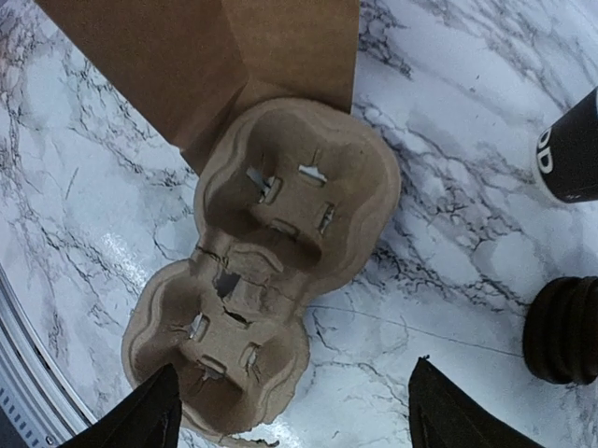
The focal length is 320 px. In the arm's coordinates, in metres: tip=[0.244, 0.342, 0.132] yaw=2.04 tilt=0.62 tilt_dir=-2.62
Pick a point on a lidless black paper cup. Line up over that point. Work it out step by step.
Lidless black paper cup: at (565, 161)
Spot straight below the gripper: (298, 340)
Offset right in the picture: about 0.193 m
Offset up in the picture: about 0.104 m
Picture right, in the arm's axes = (cos(yaw), sin(yaw)) = (cos(2.04), sin(2.04)) = (-0.452, 0.892)
Picture up, in the arm's axes = (-sin(yaw), cos(yaw)) = (-0.892, -0.452)
Move = offset right * picture right + offset up * picture up = 0.193 * (-0.452, 0.892) + 0.104 * (-0.892, -0.452) = (-0.180, 0.125) m
New position = tip + move = (0.244, 0.342) + (-0.180, 0.125) = (0.064, 0.467) m
Length of the move = sqrt((-0.180)^2 + 0.125^2) = 0.219 m
Lined up before moving (within 0.02 m)? 0.219 >= 0.02, so no
